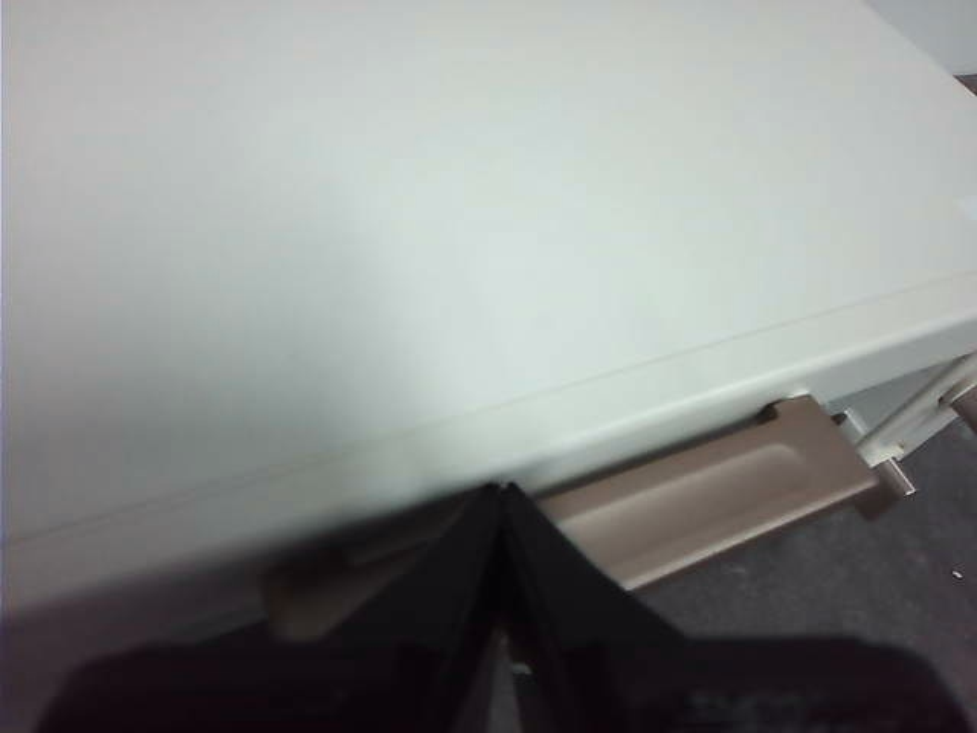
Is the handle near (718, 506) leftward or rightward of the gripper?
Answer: Right
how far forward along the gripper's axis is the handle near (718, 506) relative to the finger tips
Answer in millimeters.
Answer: Approx. 24 mm
